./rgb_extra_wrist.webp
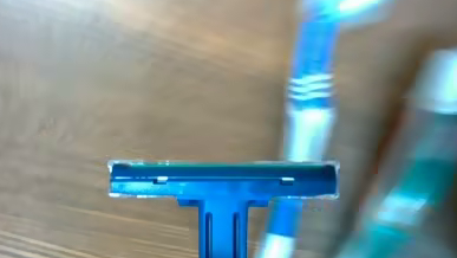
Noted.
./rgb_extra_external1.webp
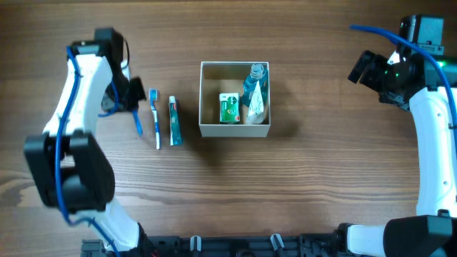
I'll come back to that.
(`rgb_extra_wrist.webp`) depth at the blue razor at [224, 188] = 75 mm
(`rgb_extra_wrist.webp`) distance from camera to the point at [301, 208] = 205 mm
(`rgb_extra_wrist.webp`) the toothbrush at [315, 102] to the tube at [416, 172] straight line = 56 mm
